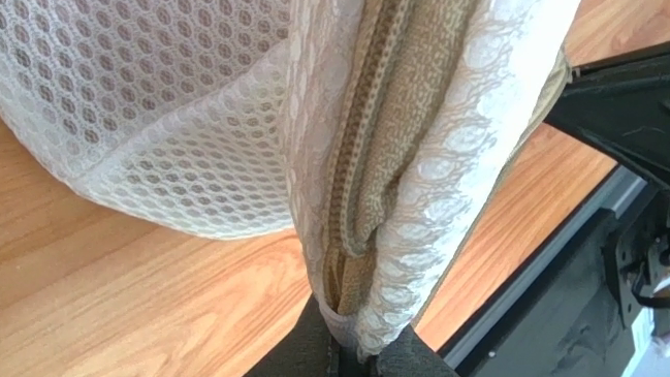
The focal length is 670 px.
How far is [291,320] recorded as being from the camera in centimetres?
23.4

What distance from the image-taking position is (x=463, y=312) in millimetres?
313

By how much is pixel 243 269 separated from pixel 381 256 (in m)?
0.13

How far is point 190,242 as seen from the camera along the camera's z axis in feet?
0.66

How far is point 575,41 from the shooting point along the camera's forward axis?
0.38 meters

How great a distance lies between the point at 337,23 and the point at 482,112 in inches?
0.88

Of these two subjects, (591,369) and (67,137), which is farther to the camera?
(591,369)

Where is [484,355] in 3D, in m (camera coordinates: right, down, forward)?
(0.074, 0.083, 0.327)

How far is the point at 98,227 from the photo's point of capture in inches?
7.13

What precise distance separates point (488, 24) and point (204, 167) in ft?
0.31

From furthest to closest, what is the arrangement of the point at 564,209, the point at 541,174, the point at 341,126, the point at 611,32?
1. the point at 611,32
2. the point at 564,209
3. the point at 541,174
4. the point at 341,126

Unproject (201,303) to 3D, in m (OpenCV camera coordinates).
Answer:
(-0.041, 0.035, 0.207)

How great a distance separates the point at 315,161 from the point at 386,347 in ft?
0.10

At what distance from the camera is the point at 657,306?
1.504 ft

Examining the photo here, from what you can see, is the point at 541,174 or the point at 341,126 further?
the point at 541,174

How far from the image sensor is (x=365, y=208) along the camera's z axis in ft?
0.30

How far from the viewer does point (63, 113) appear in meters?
0.16

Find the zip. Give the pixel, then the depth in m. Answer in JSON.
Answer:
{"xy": [361, 152], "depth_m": 0.089}
